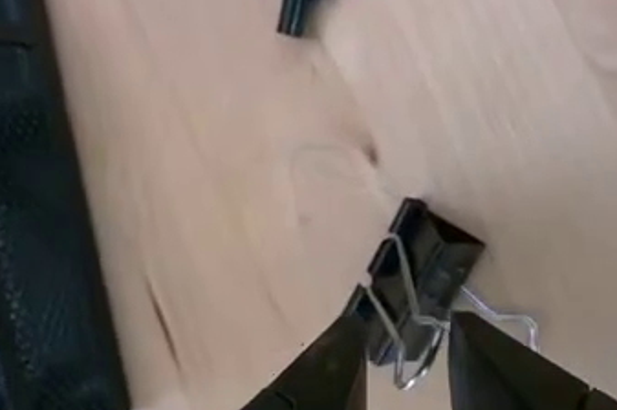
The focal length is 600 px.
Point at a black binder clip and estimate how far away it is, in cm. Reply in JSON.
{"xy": [429, 253], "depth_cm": 12.7}
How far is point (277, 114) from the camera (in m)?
0.149
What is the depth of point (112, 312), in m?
0.188
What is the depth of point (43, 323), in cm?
18.9
